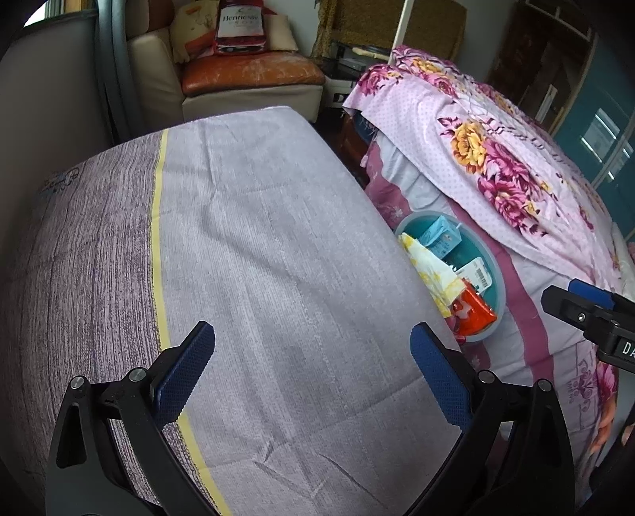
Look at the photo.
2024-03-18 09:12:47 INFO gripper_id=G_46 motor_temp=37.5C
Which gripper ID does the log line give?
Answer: The log line gives the gripper ID as G_46.
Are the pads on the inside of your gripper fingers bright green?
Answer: No, they are blue.
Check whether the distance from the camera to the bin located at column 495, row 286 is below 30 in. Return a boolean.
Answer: True
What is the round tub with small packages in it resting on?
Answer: The bed with floral bedding
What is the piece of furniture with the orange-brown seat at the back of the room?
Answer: An armchair or sofa
